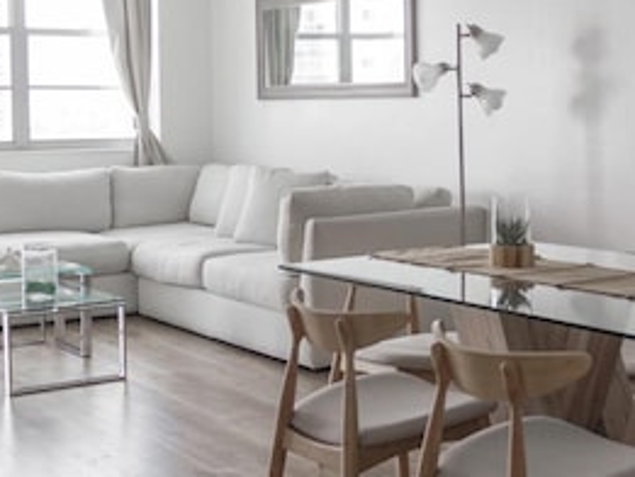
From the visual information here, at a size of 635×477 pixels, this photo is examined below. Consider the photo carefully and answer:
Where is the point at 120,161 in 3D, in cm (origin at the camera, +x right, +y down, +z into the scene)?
(-133, -52, 809)

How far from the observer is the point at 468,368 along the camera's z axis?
2.45 m

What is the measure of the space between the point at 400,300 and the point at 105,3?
4257mm

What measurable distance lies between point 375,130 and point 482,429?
3.68 m

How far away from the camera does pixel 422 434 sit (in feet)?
9.67

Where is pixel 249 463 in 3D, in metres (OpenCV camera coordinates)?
(-0.23, 0.76, 4.10)

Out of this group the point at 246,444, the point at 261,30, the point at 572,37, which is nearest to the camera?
the point at 246,444

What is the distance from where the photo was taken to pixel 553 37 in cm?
529

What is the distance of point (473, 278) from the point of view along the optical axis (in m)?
3.29

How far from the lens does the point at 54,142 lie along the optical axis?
7.94m

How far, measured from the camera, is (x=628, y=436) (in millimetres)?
2974

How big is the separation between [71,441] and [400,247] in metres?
1.72

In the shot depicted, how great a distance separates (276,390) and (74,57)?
3708mm

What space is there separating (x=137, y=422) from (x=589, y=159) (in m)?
2.21

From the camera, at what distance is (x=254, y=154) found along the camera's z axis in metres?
7.84

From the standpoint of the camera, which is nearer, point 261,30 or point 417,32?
point 417,32

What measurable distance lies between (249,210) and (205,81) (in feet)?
6.39

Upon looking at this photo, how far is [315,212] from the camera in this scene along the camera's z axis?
541cm

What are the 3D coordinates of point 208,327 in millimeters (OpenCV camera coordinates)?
(-560, 453, 6203)

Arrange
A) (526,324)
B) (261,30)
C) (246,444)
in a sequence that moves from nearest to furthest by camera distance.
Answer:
1. (526,324)
2. (246,444)
3. (261,30)

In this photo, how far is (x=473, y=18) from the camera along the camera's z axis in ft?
18.9

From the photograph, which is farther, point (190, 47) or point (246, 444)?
point (190, 47)
